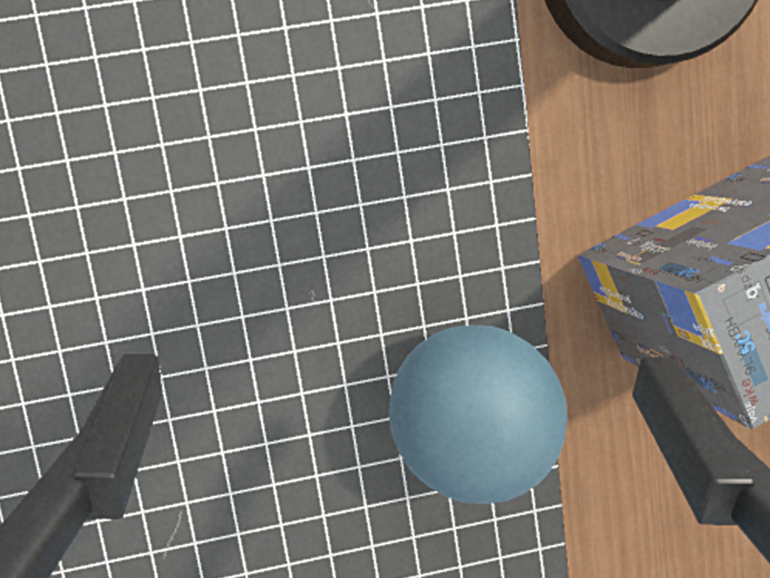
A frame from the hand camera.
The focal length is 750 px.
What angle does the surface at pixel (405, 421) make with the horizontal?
69°
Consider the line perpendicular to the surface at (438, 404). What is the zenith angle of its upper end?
49°
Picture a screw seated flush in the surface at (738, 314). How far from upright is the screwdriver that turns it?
0°
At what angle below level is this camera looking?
75°
